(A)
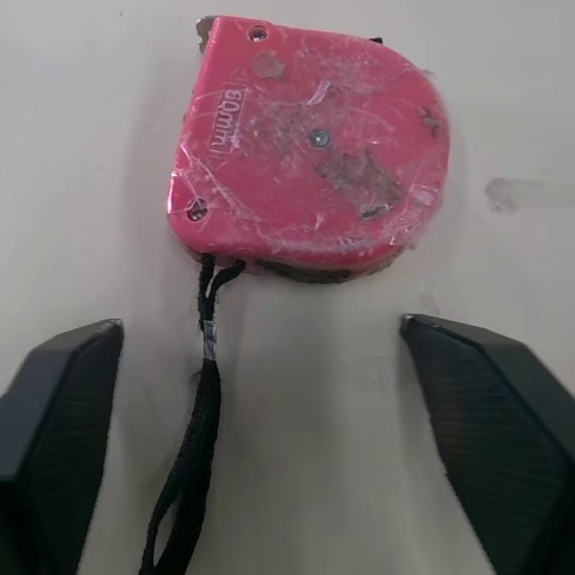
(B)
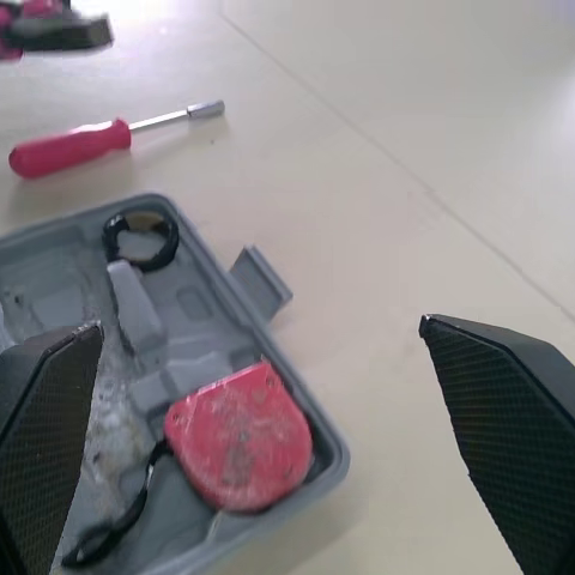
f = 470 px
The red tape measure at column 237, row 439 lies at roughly 20.3 centimetres from the camera.
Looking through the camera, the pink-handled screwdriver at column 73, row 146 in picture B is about 33.3 centimetres away.
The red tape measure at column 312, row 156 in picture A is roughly 5.8 centimetres across.
